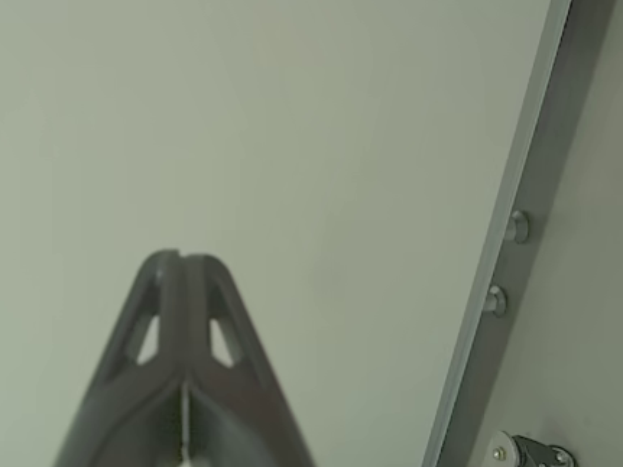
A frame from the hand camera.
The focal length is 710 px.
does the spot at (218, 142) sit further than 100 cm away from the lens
no

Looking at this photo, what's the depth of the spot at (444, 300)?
I'd estimate 85.9 cm.

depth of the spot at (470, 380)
About 102.2 cm from the camera.

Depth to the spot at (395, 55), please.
It's roughly 69.0 cm from the lens.

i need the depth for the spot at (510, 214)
Around 82.2 cm.

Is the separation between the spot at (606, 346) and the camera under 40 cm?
no

